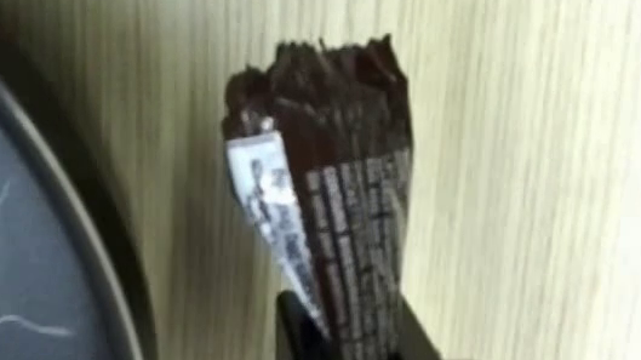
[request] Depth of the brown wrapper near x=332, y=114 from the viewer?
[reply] 13.7 centimetres
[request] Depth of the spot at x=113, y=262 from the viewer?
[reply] 18.7 centimetres
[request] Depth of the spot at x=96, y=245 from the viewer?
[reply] 18.4 centimetres
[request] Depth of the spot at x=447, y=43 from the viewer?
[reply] 23.1 centimetres
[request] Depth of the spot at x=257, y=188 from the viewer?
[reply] 13.7 centimetres
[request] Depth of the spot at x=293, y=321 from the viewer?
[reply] 15.8 centimetres
